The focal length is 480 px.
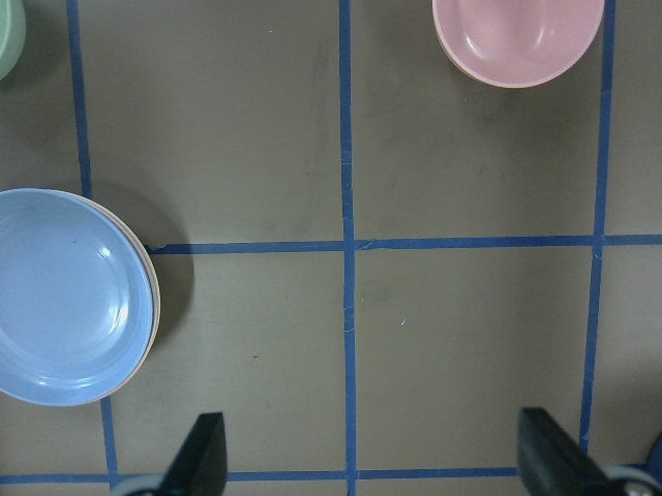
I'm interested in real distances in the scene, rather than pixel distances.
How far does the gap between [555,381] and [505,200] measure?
0.621 ft

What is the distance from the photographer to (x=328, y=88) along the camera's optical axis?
441 millimetres

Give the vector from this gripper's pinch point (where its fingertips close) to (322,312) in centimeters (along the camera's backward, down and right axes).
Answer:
(-31.1, 0.6, -2.3)

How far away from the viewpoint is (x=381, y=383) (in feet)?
1.579

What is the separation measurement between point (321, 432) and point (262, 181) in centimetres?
25.9

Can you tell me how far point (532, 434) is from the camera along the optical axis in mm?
136

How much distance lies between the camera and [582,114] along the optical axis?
1.451 feet

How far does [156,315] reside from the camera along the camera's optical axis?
1.436 ft

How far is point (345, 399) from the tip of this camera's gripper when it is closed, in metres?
0.338

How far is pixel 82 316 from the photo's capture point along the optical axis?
0.467 m

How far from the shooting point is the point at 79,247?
0.456m

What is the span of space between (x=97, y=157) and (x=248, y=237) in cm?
15.9

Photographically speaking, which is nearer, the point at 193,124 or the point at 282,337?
the point at 193,124

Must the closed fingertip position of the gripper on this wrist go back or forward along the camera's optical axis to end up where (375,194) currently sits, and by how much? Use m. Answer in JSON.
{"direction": "forward", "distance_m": 0.294}

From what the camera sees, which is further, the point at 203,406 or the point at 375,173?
the point at 203,406

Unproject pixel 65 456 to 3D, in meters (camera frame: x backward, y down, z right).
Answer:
(-0.494, 0.215, -0.276)

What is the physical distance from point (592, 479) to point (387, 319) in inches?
14.25

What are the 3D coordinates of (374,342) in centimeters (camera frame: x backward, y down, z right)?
(-47.5, 9.3, 4.1)

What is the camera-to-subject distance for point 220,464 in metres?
0.139

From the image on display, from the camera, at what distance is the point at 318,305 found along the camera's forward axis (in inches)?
18.53

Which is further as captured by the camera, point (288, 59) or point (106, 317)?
point (106, 317)

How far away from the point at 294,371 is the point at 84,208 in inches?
9.83

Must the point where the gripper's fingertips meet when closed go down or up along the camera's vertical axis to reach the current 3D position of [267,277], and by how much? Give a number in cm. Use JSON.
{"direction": "up", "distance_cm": 2.9}

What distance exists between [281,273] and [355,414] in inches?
6.41

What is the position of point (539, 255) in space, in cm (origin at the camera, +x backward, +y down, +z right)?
(-45.8, 0.7, 19.6)
